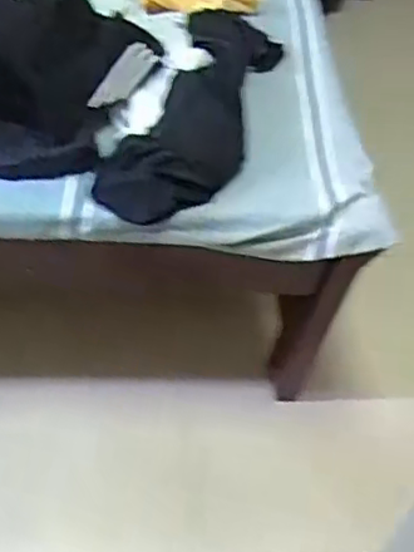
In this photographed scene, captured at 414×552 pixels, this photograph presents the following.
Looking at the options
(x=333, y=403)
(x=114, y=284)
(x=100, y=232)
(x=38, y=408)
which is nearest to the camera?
(x=100, y=232)

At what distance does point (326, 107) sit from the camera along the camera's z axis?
1129mm

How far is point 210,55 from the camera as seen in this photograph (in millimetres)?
1066

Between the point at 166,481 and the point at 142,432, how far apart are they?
0.081 metres

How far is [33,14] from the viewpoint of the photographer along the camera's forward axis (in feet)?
3.132

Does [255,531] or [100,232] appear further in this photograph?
[255,531]

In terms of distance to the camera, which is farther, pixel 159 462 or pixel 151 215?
pixel 159 462

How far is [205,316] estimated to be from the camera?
1.145 m

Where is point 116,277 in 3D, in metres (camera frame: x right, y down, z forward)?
(-0.127, 0.002, 1.026)

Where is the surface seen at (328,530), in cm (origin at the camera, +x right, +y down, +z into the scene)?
(18.4, 38.4, 116.5)

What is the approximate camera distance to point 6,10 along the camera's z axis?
934mm

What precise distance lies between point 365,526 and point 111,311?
1.678 ft

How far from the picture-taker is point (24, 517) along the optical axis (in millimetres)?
1124

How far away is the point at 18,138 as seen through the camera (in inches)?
36.26

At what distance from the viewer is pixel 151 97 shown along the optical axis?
3.306ft

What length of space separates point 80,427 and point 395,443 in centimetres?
54.4

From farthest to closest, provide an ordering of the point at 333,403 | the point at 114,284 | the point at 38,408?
the point at 333,403, the point at 38,408, the point at 114,284

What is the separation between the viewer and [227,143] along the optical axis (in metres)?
0.972

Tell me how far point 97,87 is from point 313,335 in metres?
0.527

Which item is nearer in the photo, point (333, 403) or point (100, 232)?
point (100, 232)

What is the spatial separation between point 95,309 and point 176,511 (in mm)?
333

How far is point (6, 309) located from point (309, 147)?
0.507 meters

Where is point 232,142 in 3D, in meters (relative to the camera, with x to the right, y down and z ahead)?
(0.035, -0.180, 0.980)
